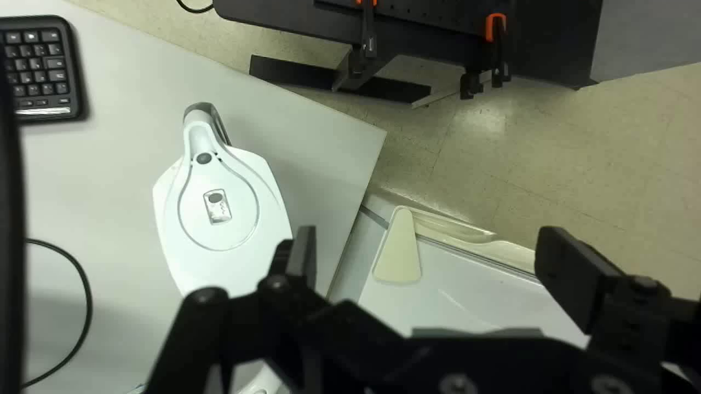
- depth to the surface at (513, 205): 172.4 centimeters
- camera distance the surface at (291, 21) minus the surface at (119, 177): -11.5 centimeters
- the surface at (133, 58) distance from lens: 65.3 centimeters
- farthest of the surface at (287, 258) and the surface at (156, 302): the surface at (156, 302)
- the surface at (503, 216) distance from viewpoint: 172.2 centimeters
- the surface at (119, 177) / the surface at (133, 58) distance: 19.5 centimeters
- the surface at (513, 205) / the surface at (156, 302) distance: 146.3 centimeters
